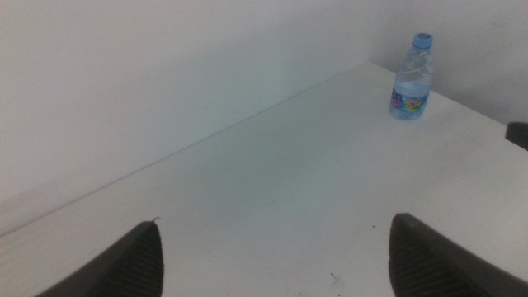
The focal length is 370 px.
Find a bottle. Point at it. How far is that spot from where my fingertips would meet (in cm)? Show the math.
Where the fingertips would meet: at (276, 245), depth ≈ 11.9 cm
Bottle: at (413, 81), depth ≈ 67.0 cm
Ahead = object depth - fingertip depth = 67.0 - 11.9 = 55.1 cm
Right of the fingertips ≈ 26.3 cm
Down from the fingertips ≈ -15.1 cm
Distance = sqrt(ahead^2 + right^2 + down^2) = sqrt(55.1^2 + 26.3^2 + (-15.1)^2) = 62.9 cm
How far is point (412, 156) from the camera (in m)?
0.64
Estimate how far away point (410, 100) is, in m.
0.69
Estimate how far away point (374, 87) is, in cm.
81.4
